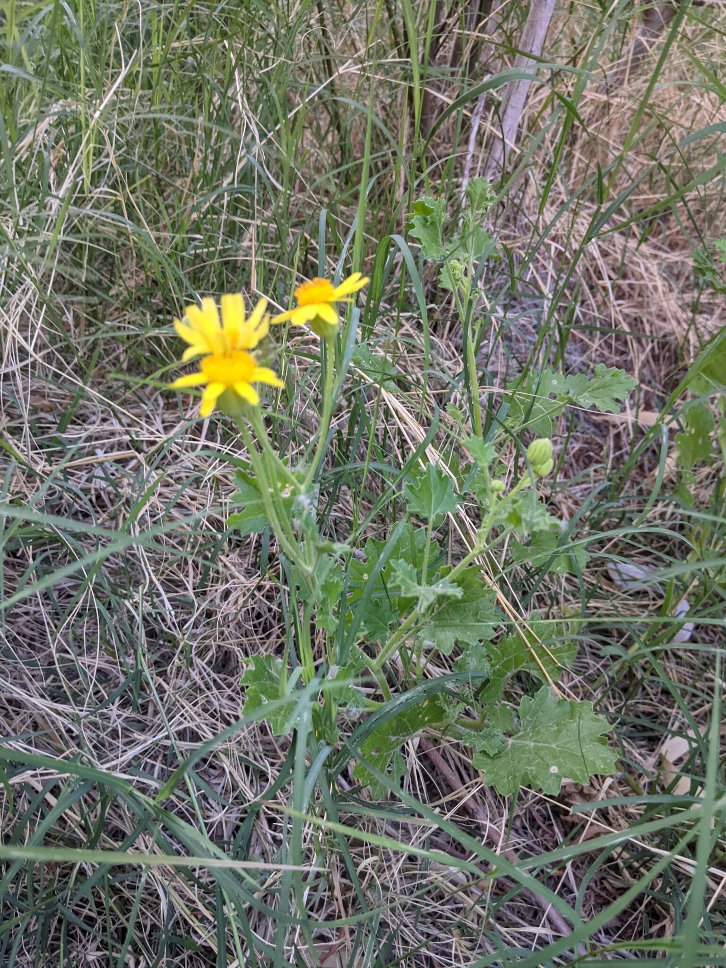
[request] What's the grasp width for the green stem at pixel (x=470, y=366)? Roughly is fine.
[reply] 4 mm
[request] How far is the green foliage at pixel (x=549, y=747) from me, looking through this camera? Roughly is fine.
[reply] 464 mm
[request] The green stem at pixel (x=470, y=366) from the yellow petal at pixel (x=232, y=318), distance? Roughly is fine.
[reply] 167 mm
